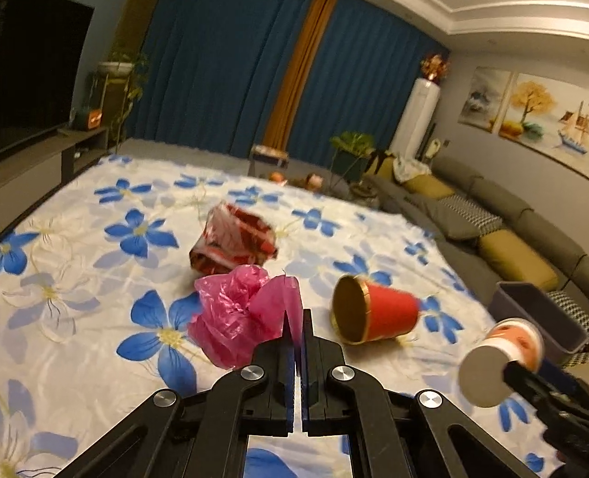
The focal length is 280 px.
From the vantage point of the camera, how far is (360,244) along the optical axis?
51.0 cm

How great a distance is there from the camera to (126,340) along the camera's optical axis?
192mm

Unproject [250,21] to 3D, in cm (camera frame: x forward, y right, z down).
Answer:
(239.4, -49.9, -243.3)

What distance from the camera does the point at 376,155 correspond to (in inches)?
108.48

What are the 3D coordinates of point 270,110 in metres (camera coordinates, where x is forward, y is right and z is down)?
(2.981, -0.279, -1.482)

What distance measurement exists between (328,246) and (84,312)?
0.364 meters

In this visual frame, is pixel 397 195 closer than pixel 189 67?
Yes

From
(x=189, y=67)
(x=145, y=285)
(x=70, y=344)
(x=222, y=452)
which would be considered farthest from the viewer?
(x=189, y=67)

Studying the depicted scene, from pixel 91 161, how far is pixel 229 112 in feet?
5.871

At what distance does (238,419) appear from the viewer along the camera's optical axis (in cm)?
6.0

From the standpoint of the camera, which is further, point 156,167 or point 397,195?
point 397,195

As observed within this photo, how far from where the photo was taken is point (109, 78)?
59.60 inches

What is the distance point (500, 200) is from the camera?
1.872 meters

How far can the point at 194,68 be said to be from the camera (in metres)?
2.562

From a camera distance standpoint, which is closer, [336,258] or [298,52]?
[336,258]

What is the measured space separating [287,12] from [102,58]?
6.630 feet

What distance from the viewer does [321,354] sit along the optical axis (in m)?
0.093

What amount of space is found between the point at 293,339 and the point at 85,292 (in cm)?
23.2

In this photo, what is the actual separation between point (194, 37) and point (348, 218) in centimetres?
308.4

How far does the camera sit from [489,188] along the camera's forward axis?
203.5 cm

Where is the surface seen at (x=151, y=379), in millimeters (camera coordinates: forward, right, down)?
(172, -109, 105)

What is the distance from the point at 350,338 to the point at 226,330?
173 mm

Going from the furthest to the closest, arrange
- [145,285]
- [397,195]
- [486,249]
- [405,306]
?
[397,195] → [486,249] → [405,306] → [145,285]
